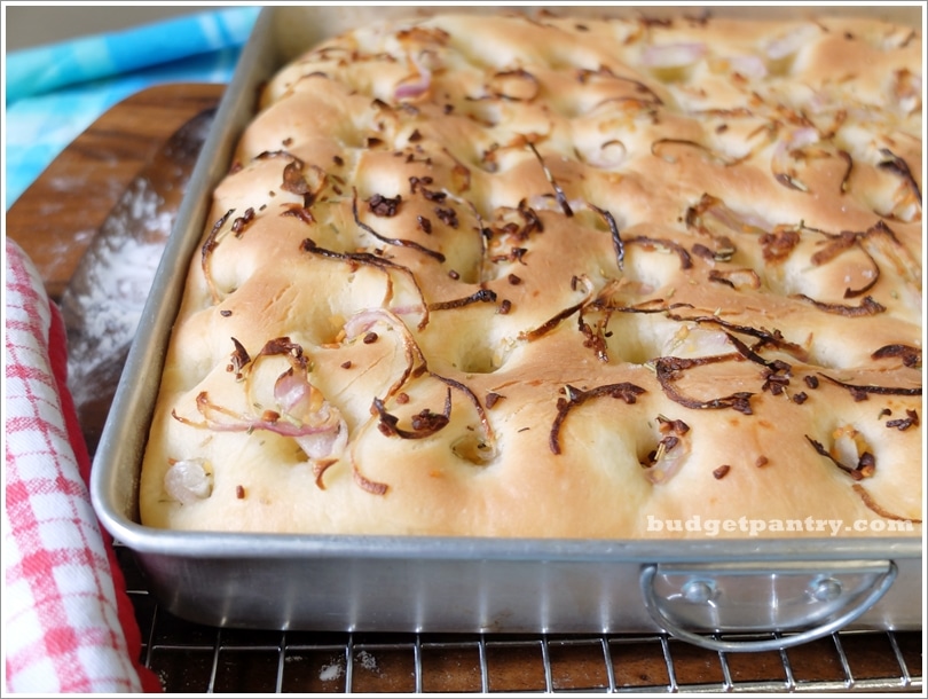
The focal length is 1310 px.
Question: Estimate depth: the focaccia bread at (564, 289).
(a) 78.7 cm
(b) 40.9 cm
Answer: b

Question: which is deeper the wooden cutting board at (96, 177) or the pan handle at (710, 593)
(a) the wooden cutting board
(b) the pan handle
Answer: a

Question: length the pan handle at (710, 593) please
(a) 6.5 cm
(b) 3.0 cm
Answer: a

